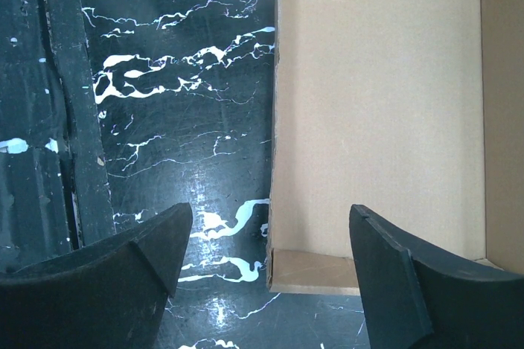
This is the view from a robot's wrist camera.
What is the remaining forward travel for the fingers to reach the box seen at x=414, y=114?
Roughly 12.9 cm.
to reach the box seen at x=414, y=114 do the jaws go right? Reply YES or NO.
YES
